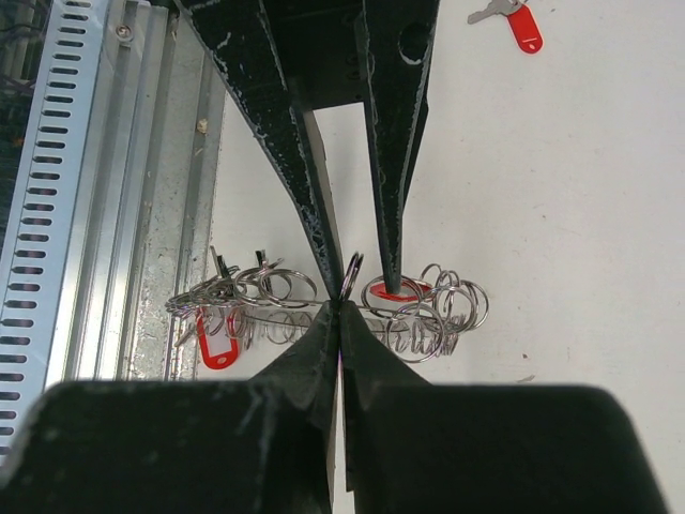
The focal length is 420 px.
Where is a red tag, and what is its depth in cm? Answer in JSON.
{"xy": [219, 350], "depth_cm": 27.2}
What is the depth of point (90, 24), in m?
0.300
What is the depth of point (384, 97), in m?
0.110
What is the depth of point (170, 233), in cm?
28.4
